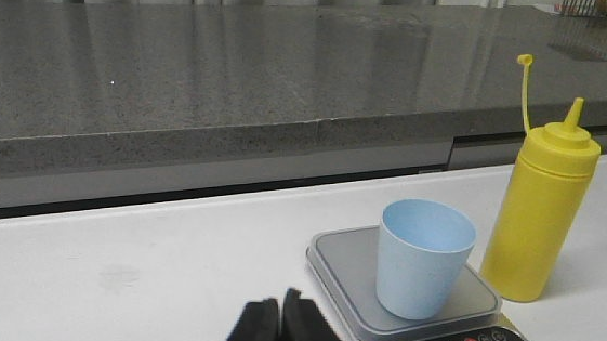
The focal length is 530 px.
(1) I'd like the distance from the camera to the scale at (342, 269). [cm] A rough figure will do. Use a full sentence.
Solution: From the lens, the scale at (342, 269) is about 51 cm away.
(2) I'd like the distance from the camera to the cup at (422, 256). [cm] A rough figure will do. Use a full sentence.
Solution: From the lens, the cup at (422, 256) is about 40 cm away.
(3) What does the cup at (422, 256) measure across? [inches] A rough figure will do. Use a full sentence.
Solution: A grasp on the cup at (422, 256) requires a jaw opening of about 3 in.
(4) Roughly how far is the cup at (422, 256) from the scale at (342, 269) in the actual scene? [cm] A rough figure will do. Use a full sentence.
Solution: The vector from the cup at (422, 256) to the scale at (342, 269) has a length of 12 cm.
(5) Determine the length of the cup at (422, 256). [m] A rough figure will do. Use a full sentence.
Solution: The maximum extent of the cup at (422, 256) is roughly 0.10 m.
